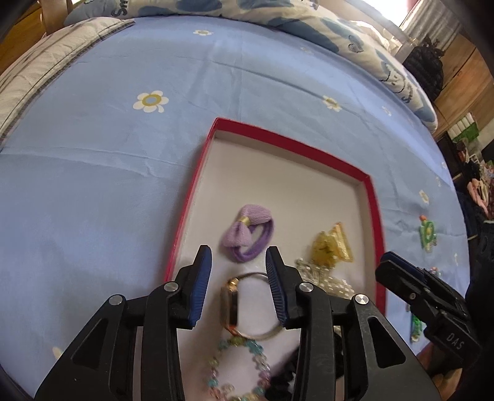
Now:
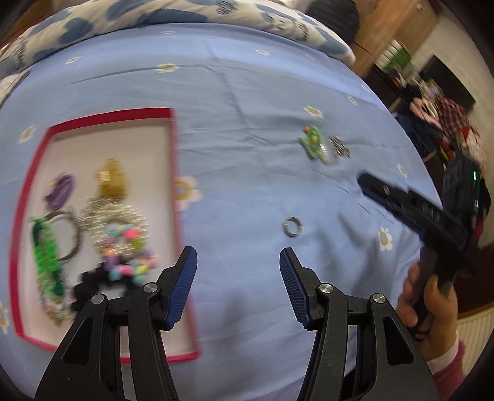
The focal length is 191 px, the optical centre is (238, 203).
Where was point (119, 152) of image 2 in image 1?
[322, 205]
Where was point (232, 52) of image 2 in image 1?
[370, 105]
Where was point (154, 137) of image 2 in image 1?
[347, 197]
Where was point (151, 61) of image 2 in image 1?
[312, 86]
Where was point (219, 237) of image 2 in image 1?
hidden
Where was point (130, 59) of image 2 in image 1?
[287, 69]
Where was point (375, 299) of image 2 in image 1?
on the gripper
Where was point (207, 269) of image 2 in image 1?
hidden
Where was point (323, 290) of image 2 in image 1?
on the gripper
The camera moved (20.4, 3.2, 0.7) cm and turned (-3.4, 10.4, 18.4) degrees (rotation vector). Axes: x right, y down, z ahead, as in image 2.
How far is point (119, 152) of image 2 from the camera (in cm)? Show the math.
Same point in image 1: (322, 205)
Lens distortion: too large to triangulate
Estimated depth ≈ 20.4 cm
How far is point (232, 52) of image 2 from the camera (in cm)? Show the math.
Same point in image 1: (370, 105)
Lens distortion: too large to triangulate
Estimated depth ≈ 40.9 cm
